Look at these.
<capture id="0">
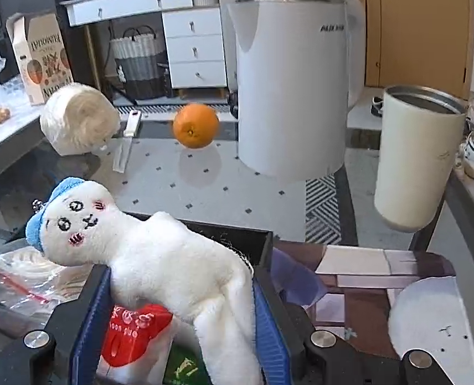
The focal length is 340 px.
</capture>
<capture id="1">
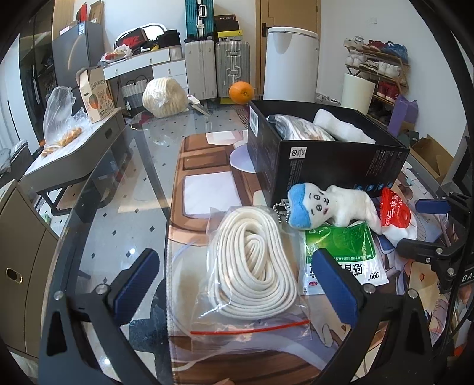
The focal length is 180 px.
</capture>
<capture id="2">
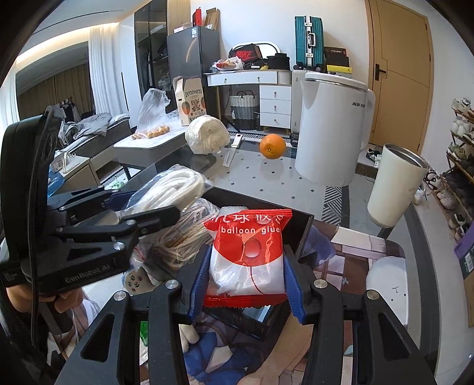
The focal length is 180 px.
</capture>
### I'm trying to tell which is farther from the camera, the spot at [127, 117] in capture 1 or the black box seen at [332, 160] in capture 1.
the spot at [127, 117] in capture 1

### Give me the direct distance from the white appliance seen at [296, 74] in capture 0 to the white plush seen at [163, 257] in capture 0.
0.291 m

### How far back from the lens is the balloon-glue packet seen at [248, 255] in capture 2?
0.104 m

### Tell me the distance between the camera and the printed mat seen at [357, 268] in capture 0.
0.279 m

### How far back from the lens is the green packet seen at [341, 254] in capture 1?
0.125 m

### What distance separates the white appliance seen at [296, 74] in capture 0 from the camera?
0.345 m

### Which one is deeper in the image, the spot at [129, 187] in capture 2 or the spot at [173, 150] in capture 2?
the spot at [173, 150] in capture 2

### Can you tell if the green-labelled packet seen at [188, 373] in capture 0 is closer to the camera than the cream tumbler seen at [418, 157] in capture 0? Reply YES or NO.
YES

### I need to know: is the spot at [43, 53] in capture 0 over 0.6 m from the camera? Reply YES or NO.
YES

